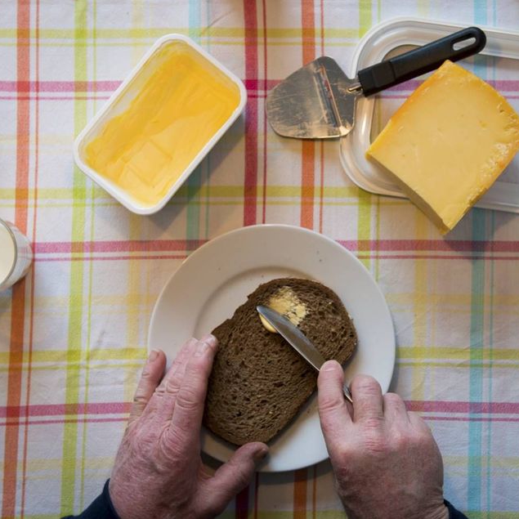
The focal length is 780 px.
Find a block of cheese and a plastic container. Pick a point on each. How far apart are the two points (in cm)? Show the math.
Block of cheese: pixel (449, 142), depth ≈ 65.5 cm
Plastic container: pixel (488, 60), depth ≈ 70.2 cm
Difference in the image plane ≈ 9.1 cm
Depth difference = 70.2 − 65.5 = 4.7 cm
Distance = √(difference in the image plane² + depth difference²) = √(9.1² + 4.7²) = 10.2 cm
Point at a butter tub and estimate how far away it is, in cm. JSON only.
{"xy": [159, 124], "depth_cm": 67.7}
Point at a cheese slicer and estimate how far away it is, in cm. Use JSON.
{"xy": [337, 92], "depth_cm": 68.4}
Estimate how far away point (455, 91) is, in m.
0.655
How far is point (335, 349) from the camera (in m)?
0.667
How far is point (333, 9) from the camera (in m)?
0.698
